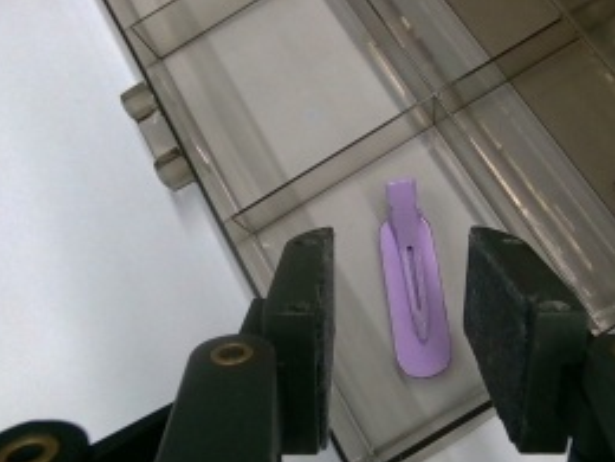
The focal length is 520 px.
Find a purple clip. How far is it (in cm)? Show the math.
Location: (419, 321)
Opposite edges: (397, 180), (427, 375)
Span in the image = sqrt((427 - 397)^2 + (375 - 180)^2) = 197 px
Actual span ≈ 5.4 cm
Distance = focal length * actual span / span in the image = 520 * 5.4 / 197 = 14.3 cm
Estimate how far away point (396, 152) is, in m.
0.155
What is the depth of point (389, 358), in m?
0.142
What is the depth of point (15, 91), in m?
0.176
